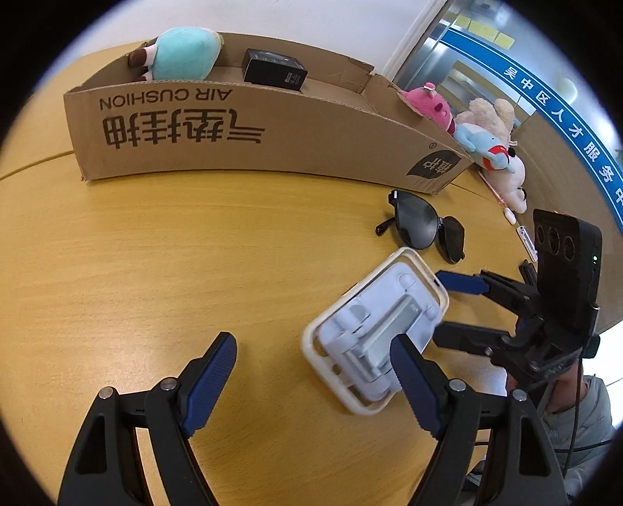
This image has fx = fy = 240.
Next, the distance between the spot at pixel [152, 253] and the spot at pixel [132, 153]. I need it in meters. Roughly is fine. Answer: Around 0.09 meters.
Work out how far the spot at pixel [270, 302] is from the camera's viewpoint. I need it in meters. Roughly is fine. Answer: 0.15 meters from the camera.
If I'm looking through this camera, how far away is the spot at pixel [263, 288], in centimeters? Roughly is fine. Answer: About 15 centimeters from the camera.
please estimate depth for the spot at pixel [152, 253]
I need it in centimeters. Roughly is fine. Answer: Somewhere near 14 centimeters.
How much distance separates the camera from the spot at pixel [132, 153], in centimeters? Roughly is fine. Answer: That's 13 centimeters.
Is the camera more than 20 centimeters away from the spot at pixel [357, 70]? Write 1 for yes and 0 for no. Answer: 1
